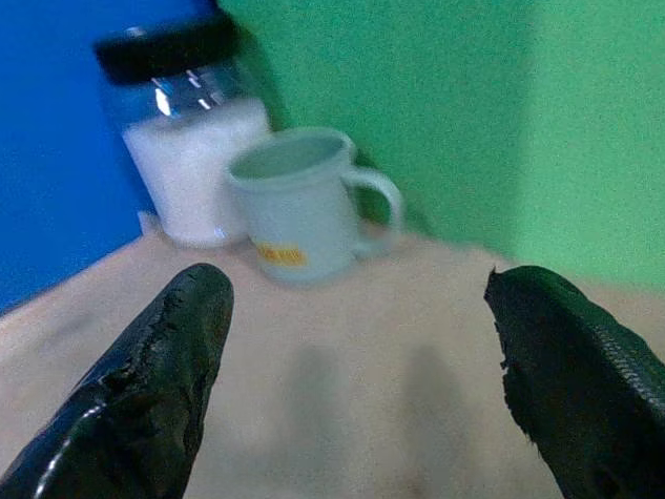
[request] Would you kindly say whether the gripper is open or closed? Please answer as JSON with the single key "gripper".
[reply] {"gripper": "open"}
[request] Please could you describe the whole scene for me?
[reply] A pale mug with a yellow label stands beside a clear, black-lidded jar holding something white, on a light beige surface. Behind them are a blue panel on the left and a green one on the right. Two dark gripper fingers reach in from the lower corners, and the image is a little blurry.
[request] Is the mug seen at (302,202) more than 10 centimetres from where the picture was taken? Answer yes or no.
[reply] yes
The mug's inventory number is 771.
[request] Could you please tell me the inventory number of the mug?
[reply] The mug's inventory number is 771.
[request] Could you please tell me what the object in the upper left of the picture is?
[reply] It is a clear jar with a black lid, partly filled with something white.
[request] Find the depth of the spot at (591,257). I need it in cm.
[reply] 24.5 centimetres
